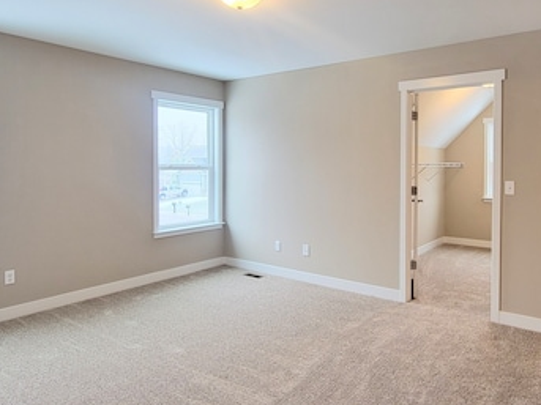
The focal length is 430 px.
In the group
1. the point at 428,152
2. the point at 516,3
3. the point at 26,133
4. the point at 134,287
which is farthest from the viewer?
the point at 428,152

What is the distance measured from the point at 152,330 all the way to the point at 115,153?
196 cm

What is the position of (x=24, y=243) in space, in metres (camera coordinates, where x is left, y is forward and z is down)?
(2.18, 4.05, 0.35)

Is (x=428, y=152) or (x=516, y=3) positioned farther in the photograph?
(x=428, y=152)

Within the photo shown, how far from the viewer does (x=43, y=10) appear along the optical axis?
10.4 feet

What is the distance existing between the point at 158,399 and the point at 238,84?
154 inches

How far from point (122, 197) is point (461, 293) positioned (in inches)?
147

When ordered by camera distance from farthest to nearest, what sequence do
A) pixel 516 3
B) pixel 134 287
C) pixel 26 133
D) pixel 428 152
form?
pixel 428 152, pixel 134 287, pixel 26 133, pixel 516 3

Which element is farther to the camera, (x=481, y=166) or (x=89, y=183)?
(x=481, y=166)

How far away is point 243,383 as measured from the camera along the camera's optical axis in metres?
2.77

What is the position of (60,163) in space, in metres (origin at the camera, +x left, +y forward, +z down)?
(1.98, 4.24, -0.39)

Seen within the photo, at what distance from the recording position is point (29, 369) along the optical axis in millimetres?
3042

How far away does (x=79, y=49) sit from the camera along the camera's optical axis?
4258 mm

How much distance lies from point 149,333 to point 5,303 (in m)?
1.38

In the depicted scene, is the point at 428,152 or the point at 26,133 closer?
the point at 26,133

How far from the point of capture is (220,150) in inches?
224

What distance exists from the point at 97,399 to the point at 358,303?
246 centimetres

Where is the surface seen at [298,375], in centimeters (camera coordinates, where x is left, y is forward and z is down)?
(-19, 285, 110)

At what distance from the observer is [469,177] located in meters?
7.06

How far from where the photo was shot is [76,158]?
4347mm

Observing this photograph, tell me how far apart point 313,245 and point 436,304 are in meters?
1.45

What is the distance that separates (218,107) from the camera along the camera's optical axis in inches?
220

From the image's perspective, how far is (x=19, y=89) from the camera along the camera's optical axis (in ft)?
12.8
